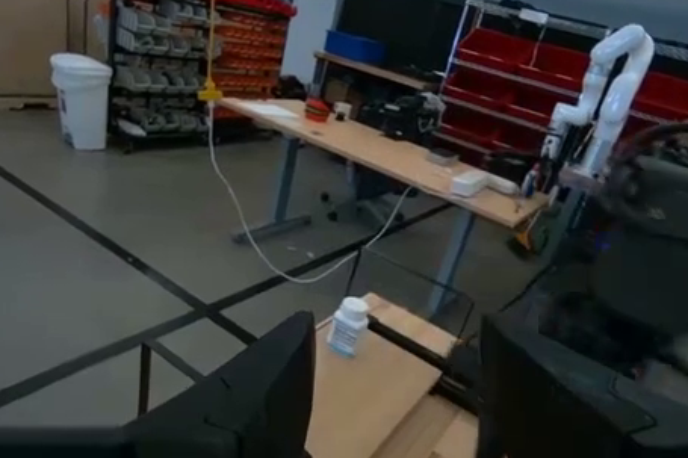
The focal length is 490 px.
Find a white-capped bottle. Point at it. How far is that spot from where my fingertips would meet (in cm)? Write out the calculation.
Where the fingertips would meet: at (405, 339), depth ≈ 11.0 cm
White-capped bottle: at (348, 327), depth ≈ 72.2 cm
Forward = object depth − fingertip depth = 72.2 − 11.0 = 61.2 cm
Right of the fingertips ≈ -2.7 cm
Down from the fingertips ≈ 8.9 cm
Distance = √(forward² + right² + down²) = √(61.2² + (-2.7)² + 8.9²) = 61.9 cm
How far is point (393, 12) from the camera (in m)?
5.159
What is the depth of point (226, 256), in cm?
282.1
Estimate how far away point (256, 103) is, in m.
2.941
